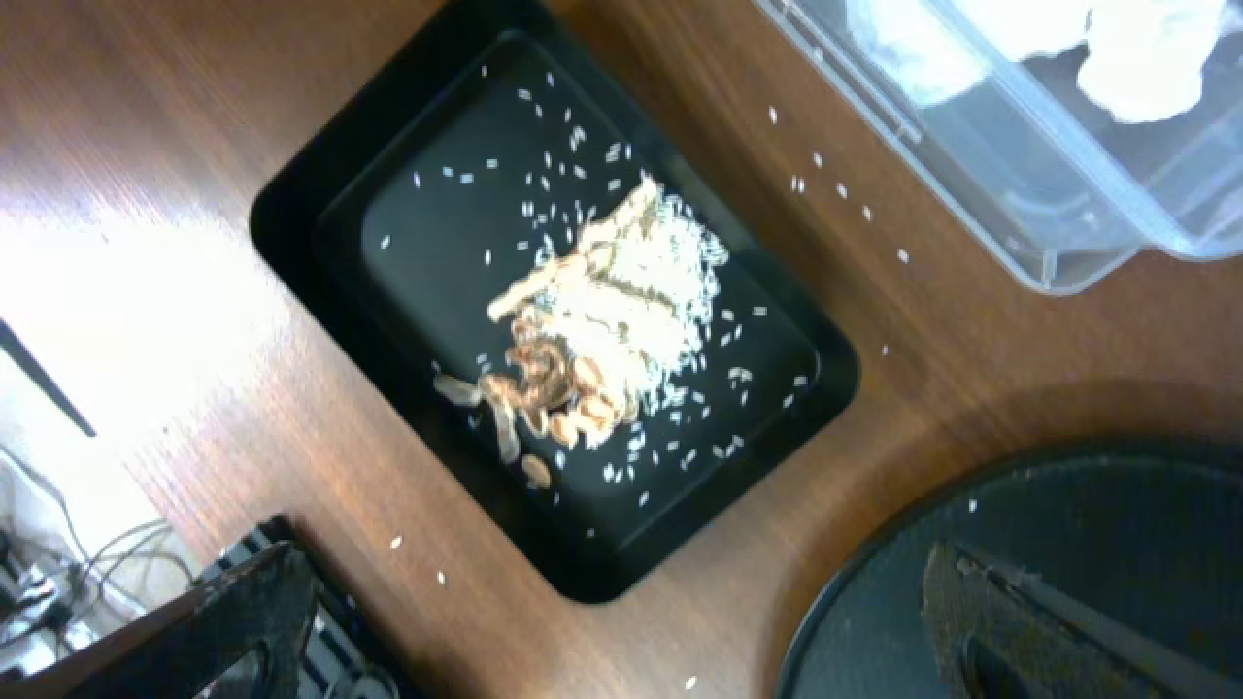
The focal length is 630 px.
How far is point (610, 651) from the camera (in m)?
0.351
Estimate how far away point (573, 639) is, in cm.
35.2
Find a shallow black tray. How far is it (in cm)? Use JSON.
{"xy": [373, 241], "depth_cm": 34.8}
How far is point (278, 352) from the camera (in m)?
0.359
